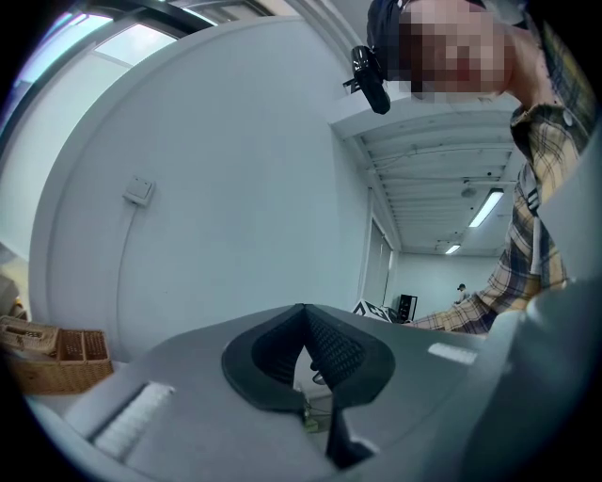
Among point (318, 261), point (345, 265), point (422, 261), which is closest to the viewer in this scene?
point (318, 261)

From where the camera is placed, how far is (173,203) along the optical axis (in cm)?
37.5

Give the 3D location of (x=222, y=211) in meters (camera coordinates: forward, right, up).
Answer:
(0.508, -0.313, 0.106)

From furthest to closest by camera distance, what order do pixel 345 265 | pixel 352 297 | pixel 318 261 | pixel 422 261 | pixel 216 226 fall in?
pixel 422 261
pixel 352 297
pixel 345 265
pixel 318 261
pixel 216 226

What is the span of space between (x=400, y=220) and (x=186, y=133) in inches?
149.44

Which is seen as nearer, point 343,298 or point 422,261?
point 343,298

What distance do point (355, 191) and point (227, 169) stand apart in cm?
136.3

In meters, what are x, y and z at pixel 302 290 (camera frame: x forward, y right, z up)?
(0.869, 0.000, -0.332)

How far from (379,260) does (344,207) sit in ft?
7.813

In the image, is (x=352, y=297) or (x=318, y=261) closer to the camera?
(x=318, y=261)

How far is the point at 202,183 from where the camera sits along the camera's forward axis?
44.4cm

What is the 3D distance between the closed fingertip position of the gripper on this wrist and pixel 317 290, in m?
0.942

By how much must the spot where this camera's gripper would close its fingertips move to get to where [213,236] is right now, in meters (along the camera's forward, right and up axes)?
(0.374, -0.345, 0.059)

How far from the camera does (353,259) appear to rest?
1482 mm

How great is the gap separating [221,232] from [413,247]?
553.5 cm

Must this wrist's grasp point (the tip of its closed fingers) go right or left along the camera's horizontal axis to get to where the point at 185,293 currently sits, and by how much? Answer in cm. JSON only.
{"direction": "left", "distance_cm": 42.4}

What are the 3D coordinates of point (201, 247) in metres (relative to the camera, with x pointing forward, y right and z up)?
(0.454, -0.366, -0.032)

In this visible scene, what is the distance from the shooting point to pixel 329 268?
111.0 cm

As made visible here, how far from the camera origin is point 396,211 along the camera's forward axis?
2.659 metres

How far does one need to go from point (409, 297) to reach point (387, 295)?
94.7 centimetres

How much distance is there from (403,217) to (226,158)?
347.9 cm

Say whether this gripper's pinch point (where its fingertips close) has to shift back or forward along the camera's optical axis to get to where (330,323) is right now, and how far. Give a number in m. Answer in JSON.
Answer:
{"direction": "back", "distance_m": 0.033}

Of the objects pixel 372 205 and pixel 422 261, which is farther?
pixel 422 261

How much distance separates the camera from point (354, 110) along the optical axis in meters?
0.950

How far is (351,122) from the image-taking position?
3.363 feet

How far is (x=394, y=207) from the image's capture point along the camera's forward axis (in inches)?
100.59

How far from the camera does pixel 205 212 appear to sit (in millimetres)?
460
